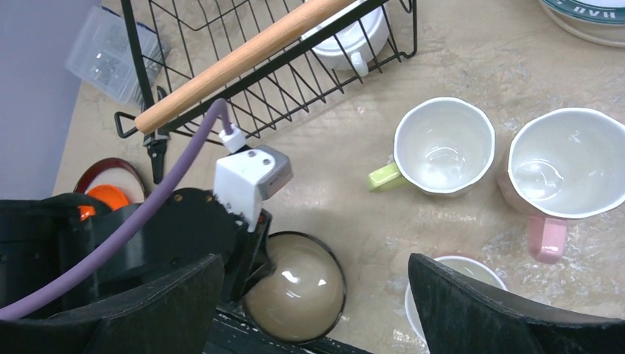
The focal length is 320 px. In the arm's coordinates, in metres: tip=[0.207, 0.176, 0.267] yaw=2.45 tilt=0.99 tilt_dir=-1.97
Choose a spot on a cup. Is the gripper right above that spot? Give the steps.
Cup: at (561, 176)
Where the gripper would land: (402, 250)
Gap right in the image: about 0.163 m
Gap up in the image: about 0.070 m
Image right, in the arm's axes = (cos(yaw), sin(yaw)) = (cos(2.45), sin(2.45)) = (-0.770, 0.638)
Image up, in the arm's axes = (-sin(yaw), cos(yaw)) = (-0.638, -0.770)
Move = gap right * image right + gap up * image up = 0.163 * (-0.770, 0.638) + 0.070 * (-0.638, -0.770) = (-0.170, 0.050) m
Goal = tip + move = (0.207, 0.176) + (-0.170, 0.050) = (0.037, 0.226) m
Length of the move = sqrt((-0.170)^2 + 0.050^2) = 0.177 m
Lined up (within 0.02 m)? 0.177 >= 0.02, so no
